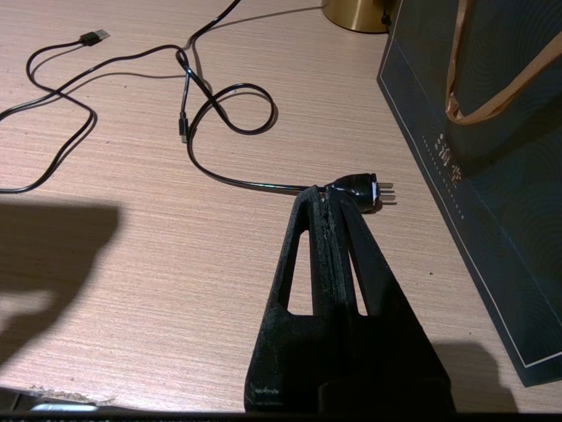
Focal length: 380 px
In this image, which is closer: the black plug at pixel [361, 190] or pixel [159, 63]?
Between the black plug at pixel [361, 190] and pixel [159, 63], the one more in the foreground is the black plug at pixel [361, 190].
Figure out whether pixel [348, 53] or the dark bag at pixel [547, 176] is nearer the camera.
Depth-wise, of the dark bag at pixel [547, 176] and pixel [348, 53], the nearer is the dark bag at pixel [547, 176].
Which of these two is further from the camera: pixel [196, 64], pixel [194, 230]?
Of pixel [196, 64] and pixel [194, 230], the one sitting further away is pixel [196, 64].
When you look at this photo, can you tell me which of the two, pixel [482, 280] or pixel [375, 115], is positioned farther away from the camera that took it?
In terms of distance to the camera, between pixel [482, 280] and pixel [375, 115] the larger belongs to pixel [375, 115].
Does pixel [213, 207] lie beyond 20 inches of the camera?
no
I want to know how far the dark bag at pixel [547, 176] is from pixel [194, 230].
The actual distance between the dark bag at pixel [547, 176] and pixel [194, 230] is close to 10.0 inches.
